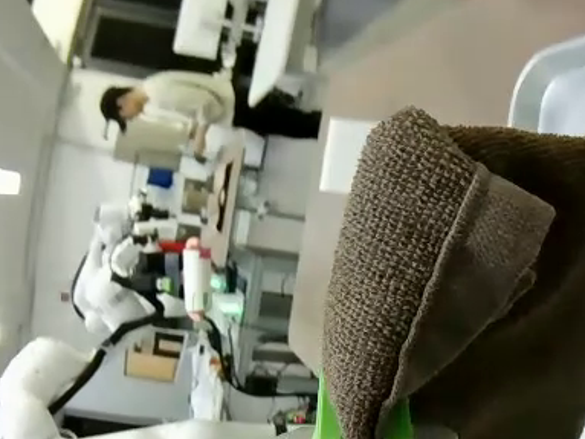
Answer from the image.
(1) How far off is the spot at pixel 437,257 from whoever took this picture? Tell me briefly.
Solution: The camera sees the spot at pixel 437,257 at a depth of 4.1 in.
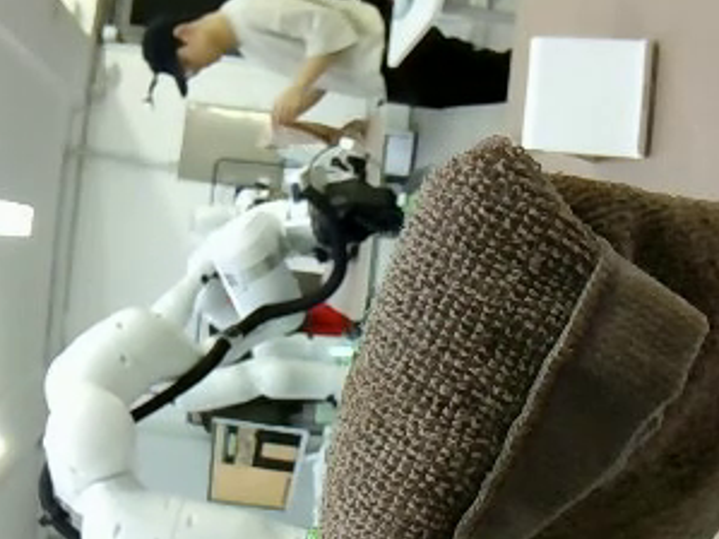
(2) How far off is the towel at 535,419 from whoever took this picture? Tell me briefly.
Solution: The camera sees the towel at 535,419 at a depth of 4.2 in.
